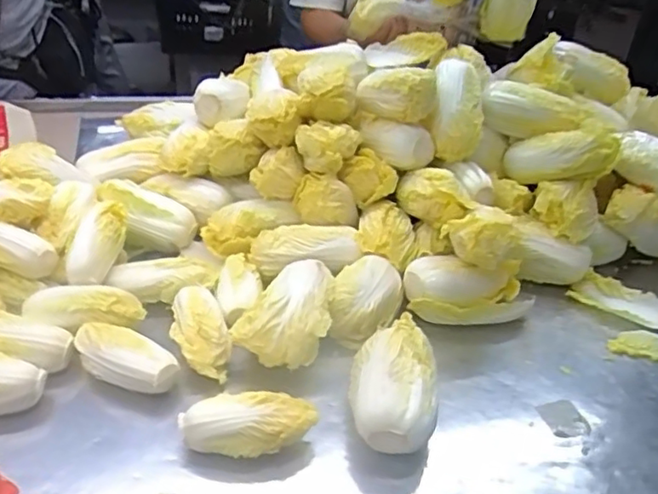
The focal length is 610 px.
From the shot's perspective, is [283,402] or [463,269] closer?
[283,402]

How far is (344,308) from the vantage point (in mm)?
661

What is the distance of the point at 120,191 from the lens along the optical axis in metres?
0.753

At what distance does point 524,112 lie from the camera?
0.789 m

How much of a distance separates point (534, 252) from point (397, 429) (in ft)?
1.184

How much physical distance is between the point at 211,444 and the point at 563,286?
0.505 metres

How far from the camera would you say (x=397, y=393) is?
539 millimetres

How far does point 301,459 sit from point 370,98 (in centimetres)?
46.7

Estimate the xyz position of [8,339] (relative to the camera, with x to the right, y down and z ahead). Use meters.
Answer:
(-0.301, 0.087, 0.579)

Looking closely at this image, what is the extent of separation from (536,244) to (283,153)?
348 millimetres

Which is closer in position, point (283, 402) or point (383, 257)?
point (283, 402)

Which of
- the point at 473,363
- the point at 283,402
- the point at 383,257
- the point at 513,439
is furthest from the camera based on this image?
the point at 383,257

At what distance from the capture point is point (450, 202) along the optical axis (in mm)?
713

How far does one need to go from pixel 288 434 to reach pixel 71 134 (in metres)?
0.867

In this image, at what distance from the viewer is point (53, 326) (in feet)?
1.999

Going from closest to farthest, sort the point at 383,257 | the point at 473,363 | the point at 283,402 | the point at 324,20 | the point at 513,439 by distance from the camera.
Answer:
the point at 283,402 → the point at 513,439 → the point at 473,363 → the point at 383,257 → the point at 324,20

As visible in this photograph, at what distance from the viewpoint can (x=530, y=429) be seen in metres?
0.601

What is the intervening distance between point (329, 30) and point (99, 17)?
5.411 ft

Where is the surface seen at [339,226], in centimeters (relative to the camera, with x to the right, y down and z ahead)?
(1.3, -2.6, 76.0)

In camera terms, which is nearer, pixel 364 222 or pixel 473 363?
pixel 473 363

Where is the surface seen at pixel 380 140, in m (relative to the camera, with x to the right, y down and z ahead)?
(0.069, -0.142, 0.801)

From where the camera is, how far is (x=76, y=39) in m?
1.286

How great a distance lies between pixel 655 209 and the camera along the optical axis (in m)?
0.778
